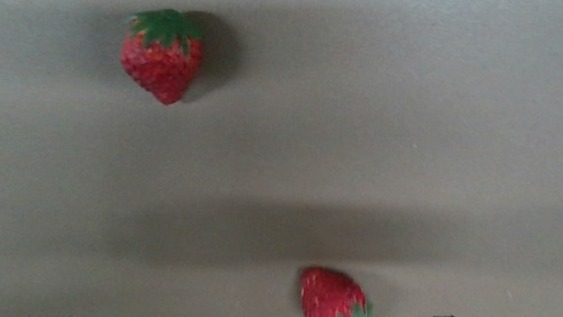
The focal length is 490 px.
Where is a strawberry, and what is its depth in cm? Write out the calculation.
Position in the image: (160, 55)
Edges: (139, 83), (183, 14)
Size in pixels = √((183 - 139)² + (83 - 14)²) = 82 px
Real size ≈ 3.3 cm
Distance from the camera = focal length · real size / size in pixels = 490 · 3.3 / 82 = 19.7 cm
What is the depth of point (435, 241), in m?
0.235
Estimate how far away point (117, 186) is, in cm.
23.3
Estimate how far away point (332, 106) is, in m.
0.217
